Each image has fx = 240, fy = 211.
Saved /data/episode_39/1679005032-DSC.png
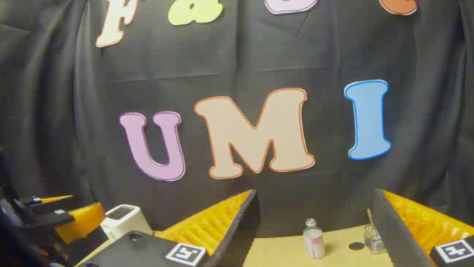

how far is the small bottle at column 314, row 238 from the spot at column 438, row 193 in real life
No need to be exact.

60 cm

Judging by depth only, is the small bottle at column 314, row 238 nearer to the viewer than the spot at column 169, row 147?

yep

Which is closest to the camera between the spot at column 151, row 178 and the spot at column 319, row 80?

the spot at column 319, row 80

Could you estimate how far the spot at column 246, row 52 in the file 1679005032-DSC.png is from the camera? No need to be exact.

72 cm

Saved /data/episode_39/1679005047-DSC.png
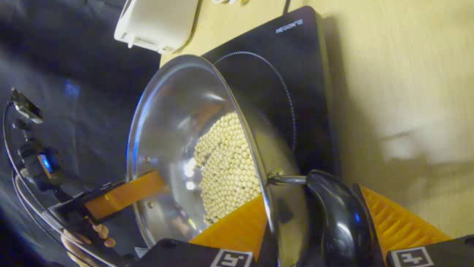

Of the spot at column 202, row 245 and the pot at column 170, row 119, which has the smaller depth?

the spot at column 202, row 245

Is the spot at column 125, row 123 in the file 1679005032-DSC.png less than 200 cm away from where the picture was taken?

yep

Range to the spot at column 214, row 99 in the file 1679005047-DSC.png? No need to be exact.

25 cm

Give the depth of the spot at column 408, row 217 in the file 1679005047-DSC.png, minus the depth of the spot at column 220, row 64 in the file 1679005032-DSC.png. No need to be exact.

-67 cm

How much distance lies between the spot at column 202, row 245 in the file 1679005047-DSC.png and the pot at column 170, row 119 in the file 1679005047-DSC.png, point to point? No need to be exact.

23 cm

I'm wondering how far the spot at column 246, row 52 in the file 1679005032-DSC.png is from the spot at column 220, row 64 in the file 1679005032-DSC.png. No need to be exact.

10 cm

